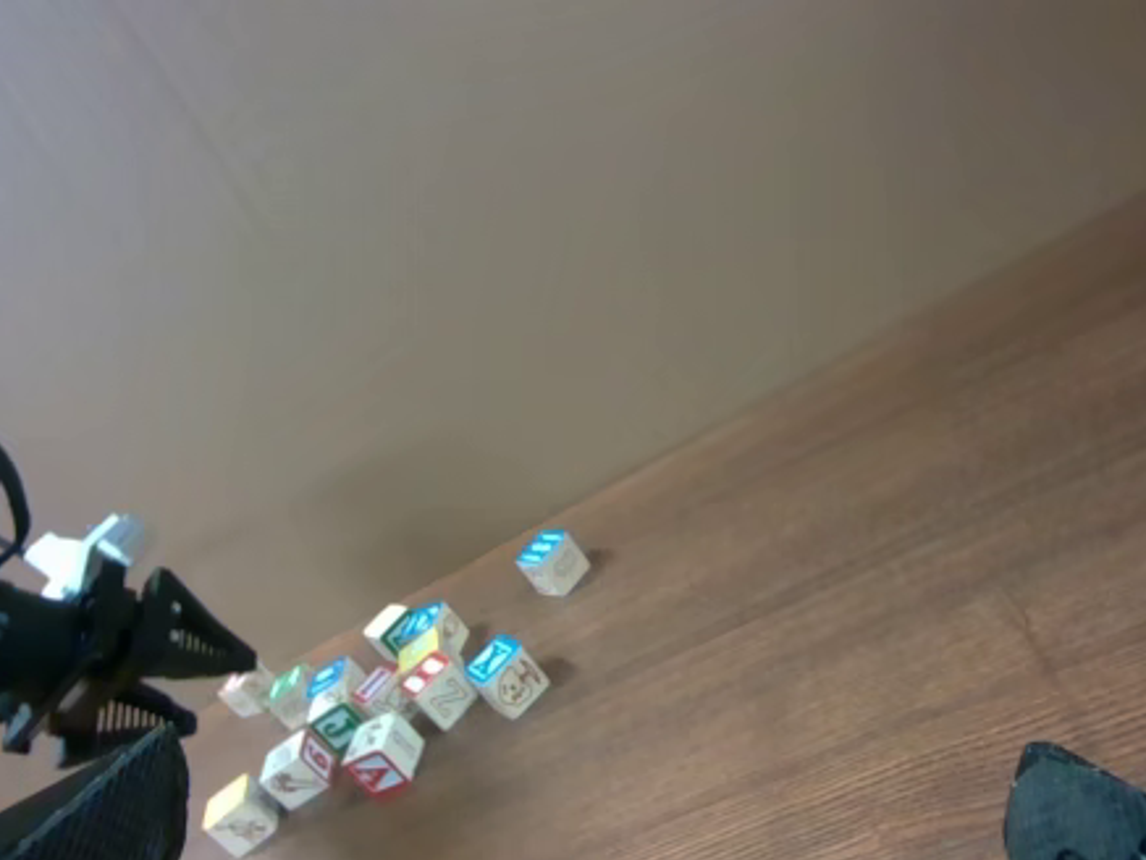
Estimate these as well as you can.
> For the white animal cube at (242, 814) to reach the whitish animal cube at (510, 680), which vertical direction in the image does it need to move?
[1] up
[2] down
1
> Which way must the white animal cube at (242, 814) move to reach the whitish animal cube at (510, 680), left or right?
[1] right
[2] left
1
> How should the whitish animal cube at (510, 680) be displaced, using the camera's left/right, up/down and forward/back directions, so that it sits where the cream cube at (381, 761) is?
[1] 2.8 inches to the right / 1.8 inches up / 0.2 inches forward
[2] 2.8 inches to the left / 1.8 inches up / 0.2 inches forward
[3] 2.8 inches to the right / 1.8 inches down / 0.2 inches forward
[4] 2.8 inches to the left / 1.8 inches down / 0.2 inches forward
4
> Would the cream cube at (381, 761) turn out too wide for fingers spreading to 2 inches?
[1] No
[2] Yes
1
> Would the white animal cube at (242, 814) be too wide to fit between fingers spread 2.6 inches apart?
[1] Yes
[2] No
2
> In the robot's view, is the whitish animal cube at (510, 680) narrower than 2 inches?
[1] Yes
[2] No
1
